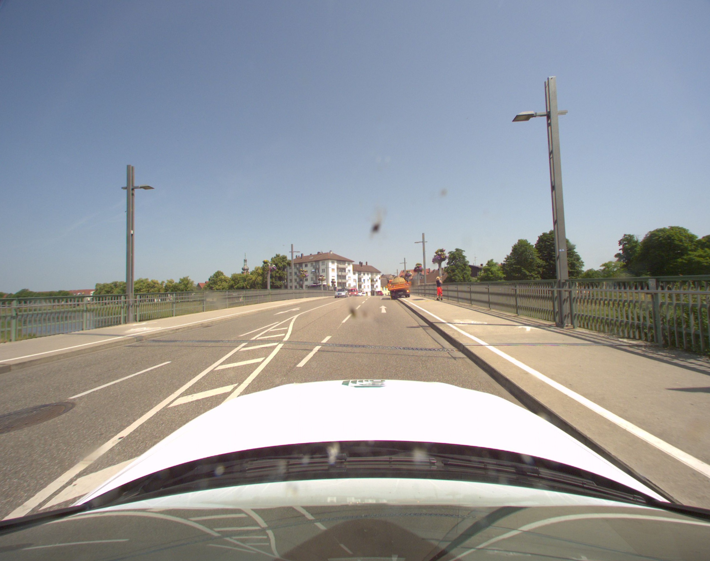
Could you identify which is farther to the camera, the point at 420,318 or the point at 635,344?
the point at 420,318

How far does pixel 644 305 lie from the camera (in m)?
5.09

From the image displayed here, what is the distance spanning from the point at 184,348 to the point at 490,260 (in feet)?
259

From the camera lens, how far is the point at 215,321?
12.4 meters

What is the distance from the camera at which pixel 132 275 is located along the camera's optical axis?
11812mm

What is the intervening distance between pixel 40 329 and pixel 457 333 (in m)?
13.0

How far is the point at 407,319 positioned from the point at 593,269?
85.8 meters

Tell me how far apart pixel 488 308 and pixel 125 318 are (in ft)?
54.0

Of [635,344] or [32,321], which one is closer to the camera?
[635,344]

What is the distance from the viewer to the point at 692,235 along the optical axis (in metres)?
71.4

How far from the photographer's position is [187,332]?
1018 cm

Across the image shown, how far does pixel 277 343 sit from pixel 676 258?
361ft

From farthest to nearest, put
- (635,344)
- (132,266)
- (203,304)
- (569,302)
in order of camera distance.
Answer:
(203,304) → (132,266) → (569,302) → (635,344)

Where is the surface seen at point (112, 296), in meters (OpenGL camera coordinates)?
(-10.23, -0.71, -10.99)

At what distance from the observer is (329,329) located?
361 inches

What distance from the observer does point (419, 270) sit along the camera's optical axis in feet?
110

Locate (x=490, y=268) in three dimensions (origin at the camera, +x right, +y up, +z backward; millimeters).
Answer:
(35423, 2866, -72200)

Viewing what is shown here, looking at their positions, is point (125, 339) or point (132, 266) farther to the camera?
point (132, 266)

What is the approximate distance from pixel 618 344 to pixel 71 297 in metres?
15.9

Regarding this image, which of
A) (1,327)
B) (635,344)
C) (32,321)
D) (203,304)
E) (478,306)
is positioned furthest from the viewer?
(203,304)

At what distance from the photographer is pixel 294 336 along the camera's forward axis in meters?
8.01

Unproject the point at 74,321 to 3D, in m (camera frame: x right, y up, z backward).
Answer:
(-10.29, -1.51, -9.58)

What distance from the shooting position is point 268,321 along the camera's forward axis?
12.2 m
